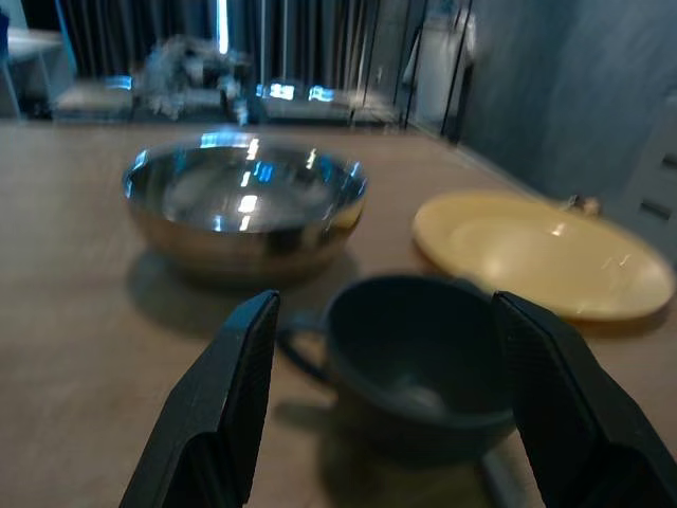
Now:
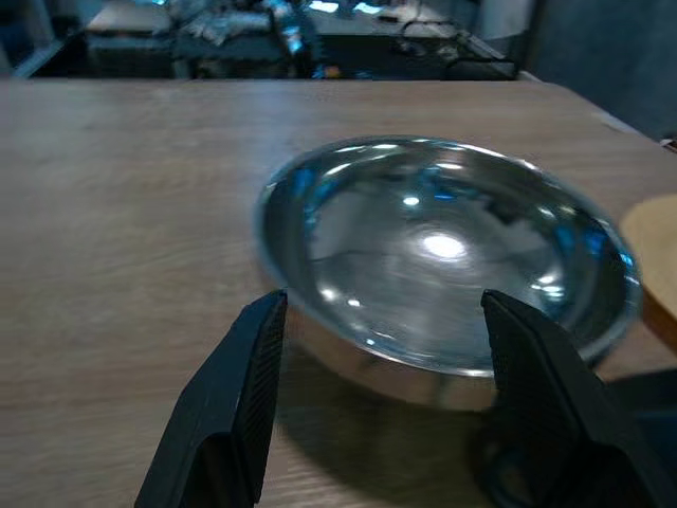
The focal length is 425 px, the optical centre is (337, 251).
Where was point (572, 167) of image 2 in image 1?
[404, 182]
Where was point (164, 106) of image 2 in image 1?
[98, 143]
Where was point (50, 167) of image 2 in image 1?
out of view
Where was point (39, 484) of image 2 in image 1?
out of view
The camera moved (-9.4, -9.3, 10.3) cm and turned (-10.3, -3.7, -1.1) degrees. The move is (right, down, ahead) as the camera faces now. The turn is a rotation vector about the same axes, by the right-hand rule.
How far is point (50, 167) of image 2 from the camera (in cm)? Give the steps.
Same point in image 1: out of view, so can't triangulate
Depth by eye ≈ 30.4 cm
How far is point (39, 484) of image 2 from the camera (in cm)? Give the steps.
Same point in image 1: out of view, so can't triangulate
Depth by eye ≈ 15.9 cm
